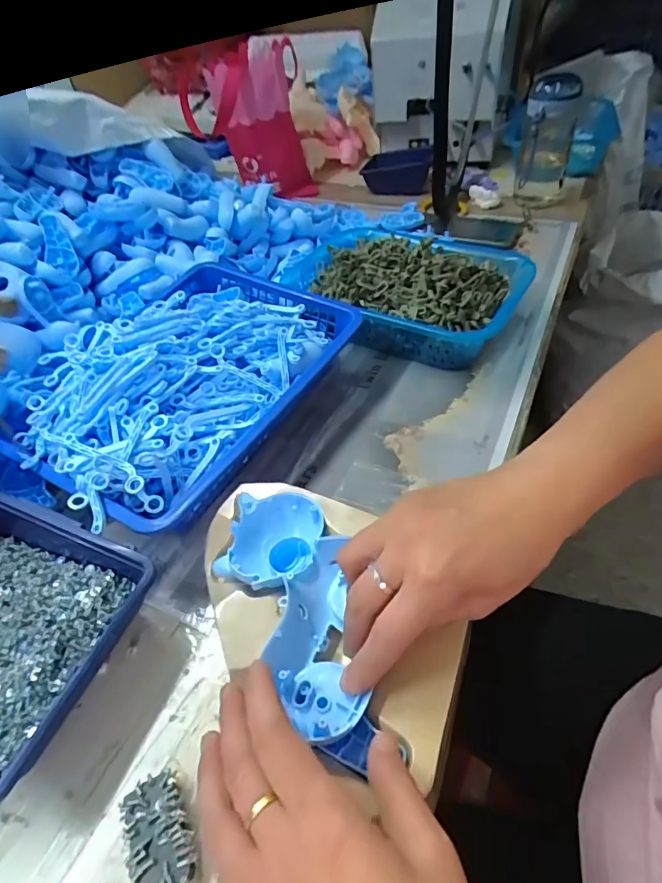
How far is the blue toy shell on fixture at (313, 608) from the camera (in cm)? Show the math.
Edge pixels: (243, 492), (362, 718)
Real size ≈ 16.2 cm
Size in pixels = √((362 − 243)² + (718 − 492)²) = 255 px
Focal length ≈ 480 px
Depth = focal length × real size / size in pixels = 480 × 16.2 / 255 = 30.5 cm
